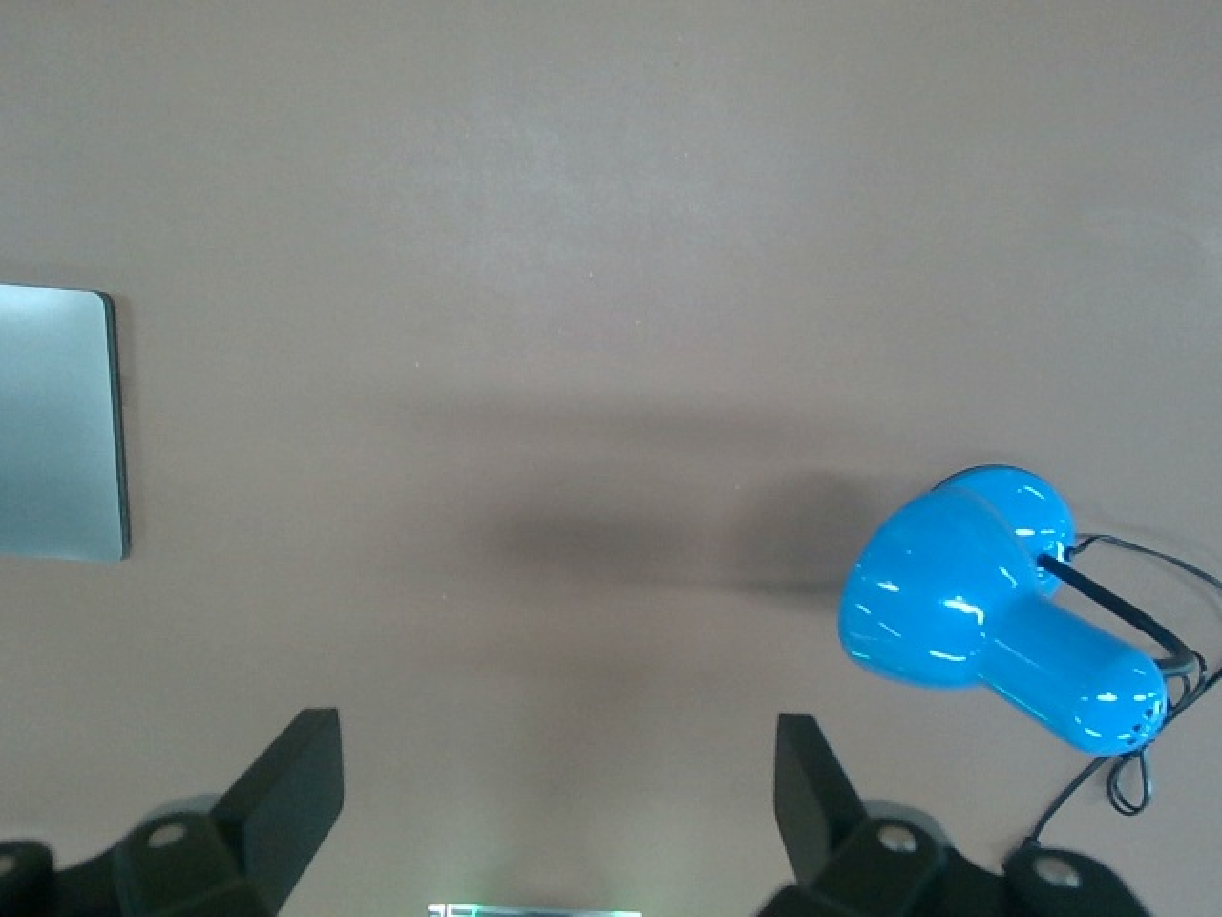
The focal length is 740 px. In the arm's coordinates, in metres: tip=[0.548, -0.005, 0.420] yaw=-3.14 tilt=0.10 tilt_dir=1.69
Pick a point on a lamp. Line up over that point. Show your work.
Lamp: at (948, 606)
Spot straight below the gripper: (590, 423)
Gap right in the picture ≈ 0.179 m
Gap up in the picture ≈ -0.054 m
Picture right, in the arm's axes = (cos(yaw), sin(yaw)) = (cos(-3.14), sin(-3.14)) = (-1.000, -0.002)
Picture up, in the arm's axes = (-sin(yaw), cos(yaw)) = (0.002, -1.000)
Move = gap right * picture right + gap up * picture up = 0.179 * (-1.000, -0.002) + (-0.054) * (0.002, -1.000) = (-0.179, 0.054) m
Target = tip + move = (0.548, -0.005) + (-0.179, 0.054) = (0.369, 0.049) m
Distance to move = sqrt((-0.179)^2 + 0.054^2) = 0.187 m
Lined up to begin with (within 0.02 m)? 0.187 >= 0.02, so no
